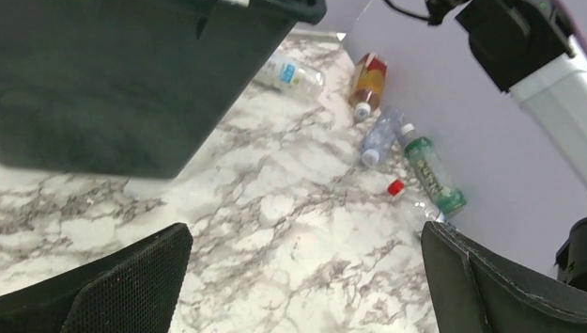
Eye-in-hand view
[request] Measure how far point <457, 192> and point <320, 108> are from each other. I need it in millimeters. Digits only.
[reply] 341
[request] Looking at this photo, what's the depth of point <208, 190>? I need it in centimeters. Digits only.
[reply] 61.2
